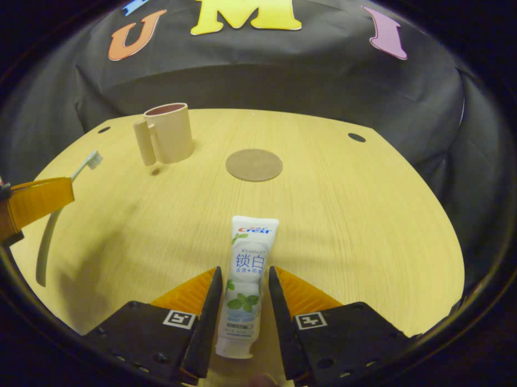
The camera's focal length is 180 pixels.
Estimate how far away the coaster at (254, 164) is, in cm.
29.1
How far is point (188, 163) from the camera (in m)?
0.277
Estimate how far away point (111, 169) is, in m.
0.265
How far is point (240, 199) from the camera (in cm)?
22.3
